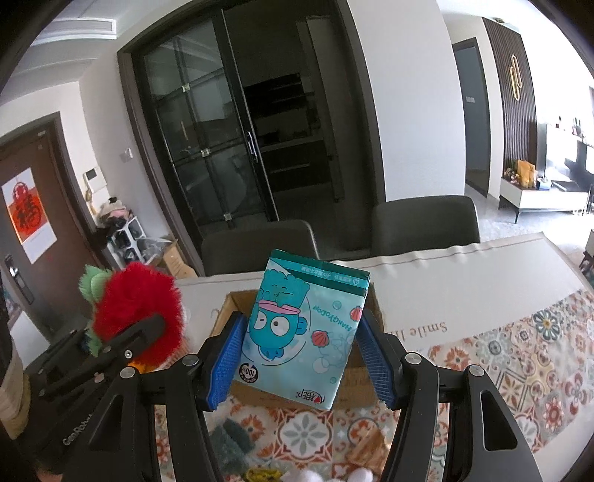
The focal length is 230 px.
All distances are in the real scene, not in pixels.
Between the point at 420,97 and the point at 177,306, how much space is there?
144.6 cm

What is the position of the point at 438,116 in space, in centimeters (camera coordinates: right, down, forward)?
(81.2, -81.4, 98.0)

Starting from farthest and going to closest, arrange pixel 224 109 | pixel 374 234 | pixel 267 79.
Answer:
pixel 267 79, pixel 224 109, pixel 374 234

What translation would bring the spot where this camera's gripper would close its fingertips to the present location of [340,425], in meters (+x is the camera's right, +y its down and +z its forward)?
(0.061, 0.228, 0.152)

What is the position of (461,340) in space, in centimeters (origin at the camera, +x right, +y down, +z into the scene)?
(30.7, 16.3, 33.6)

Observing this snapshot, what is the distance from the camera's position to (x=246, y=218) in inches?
63.92

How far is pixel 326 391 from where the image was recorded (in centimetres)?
8.6

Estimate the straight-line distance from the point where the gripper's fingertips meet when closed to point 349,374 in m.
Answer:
0.139

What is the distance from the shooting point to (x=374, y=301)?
0.301 metres

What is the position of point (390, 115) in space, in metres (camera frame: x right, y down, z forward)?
(0.502, -0.780, 1.034)

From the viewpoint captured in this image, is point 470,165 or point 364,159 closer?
point 364,159

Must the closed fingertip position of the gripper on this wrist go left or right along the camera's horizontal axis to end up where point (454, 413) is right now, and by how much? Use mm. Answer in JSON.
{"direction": "right", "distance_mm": 54}

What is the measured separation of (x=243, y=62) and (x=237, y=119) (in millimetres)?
1916

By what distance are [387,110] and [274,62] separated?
6.947ft

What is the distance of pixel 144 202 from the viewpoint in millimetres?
1463

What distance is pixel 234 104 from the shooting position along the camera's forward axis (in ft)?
3.750

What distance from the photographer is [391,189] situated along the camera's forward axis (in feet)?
4.236

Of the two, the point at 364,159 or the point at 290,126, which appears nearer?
the point at 364,159

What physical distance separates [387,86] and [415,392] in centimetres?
138.2

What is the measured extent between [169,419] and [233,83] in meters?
1.535

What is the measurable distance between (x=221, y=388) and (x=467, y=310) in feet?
1.639

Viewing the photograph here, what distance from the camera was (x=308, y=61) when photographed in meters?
1.069

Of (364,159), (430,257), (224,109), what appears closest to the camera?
(430,257)

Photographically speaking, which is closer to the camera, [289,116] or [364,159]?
[364,159]

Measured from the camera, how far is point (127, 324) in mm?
105

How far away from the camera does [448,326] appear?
0.371 meters

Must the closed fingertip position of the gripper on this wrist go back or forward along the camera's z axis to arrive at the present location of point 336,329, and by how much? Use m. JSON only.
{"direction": "back", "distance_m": 0.035}
